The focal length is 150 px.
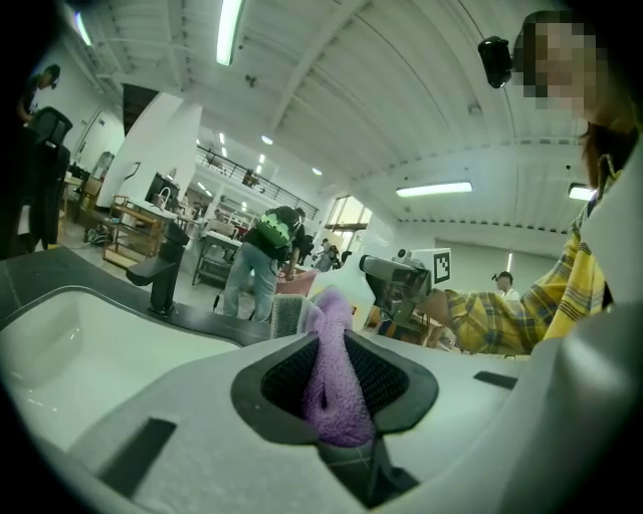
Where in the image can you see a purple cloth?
(335,377)

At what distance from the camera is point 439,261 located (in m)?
0.23

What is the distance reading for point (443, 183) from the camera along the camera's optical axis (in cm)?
173.6

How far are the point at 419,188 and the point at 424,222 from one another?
209.9 centimetres

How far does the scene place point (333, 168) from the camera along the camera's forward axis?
297.0 centimetres

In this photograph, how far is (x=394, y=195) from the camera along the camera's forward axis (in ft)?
10.54

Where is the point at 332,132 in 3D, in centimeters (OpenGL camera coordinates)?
(6.8, 206.8, -208.4)

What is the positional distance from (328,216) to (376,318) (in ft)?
14.76

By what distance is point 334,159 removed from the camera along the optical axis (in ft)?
9.17

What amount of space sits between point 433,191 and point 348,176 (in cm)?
188.1

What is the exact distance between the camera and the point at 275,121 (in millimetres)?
1880

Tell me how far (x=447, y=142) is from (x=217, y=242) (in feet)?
11.35

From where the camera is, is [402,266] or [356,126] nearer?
[402,266]

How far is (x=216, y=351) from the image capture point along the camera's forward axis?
0.25 metres

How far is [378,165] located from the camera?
2460 mm

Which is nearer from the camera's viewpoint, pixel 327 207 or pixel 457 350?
pixel 457 350

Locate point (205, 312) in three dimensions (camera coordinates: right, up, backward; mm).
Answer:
(-342, -155, -344)

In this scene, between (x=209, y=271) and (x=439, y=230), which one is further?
(x=439, y=230)
